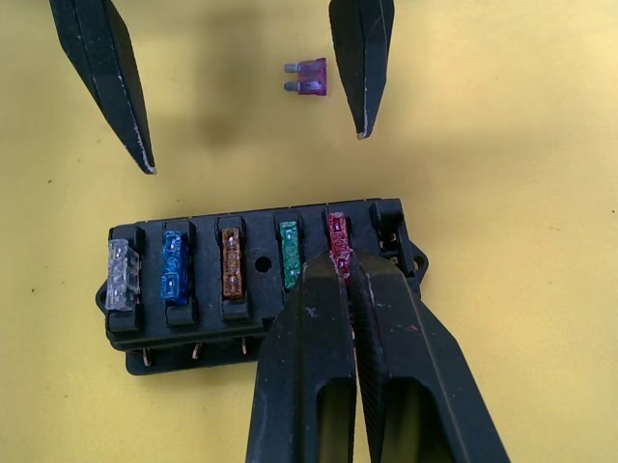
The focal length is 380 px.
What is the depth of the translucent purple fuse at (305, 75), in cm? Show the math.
Physical size ≈ 1.5 cm
Opposite edges: (305, 61), (305, 95)
Apparent size = 95 - 61 = 34 px
Depth = focal length * physical size / apparent size = 380 * 1.5 / 34 = 16.8 cm
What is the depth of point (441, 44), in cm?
18.4
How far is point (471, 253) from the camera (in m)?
0.148
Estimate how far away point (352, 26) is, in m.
0.122
